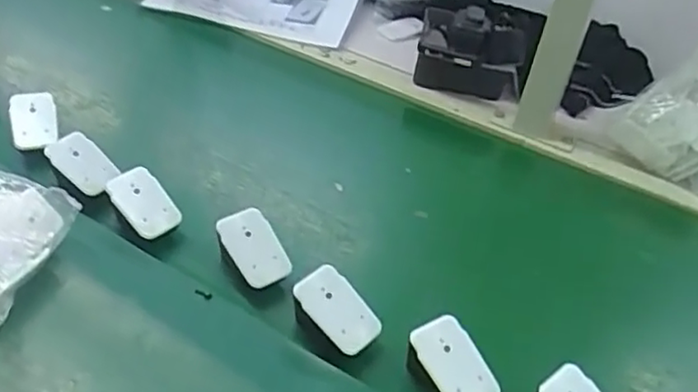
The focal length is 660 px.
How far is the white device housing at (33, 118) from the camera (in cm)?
65.6
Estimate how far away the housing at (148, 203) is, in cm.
59.5
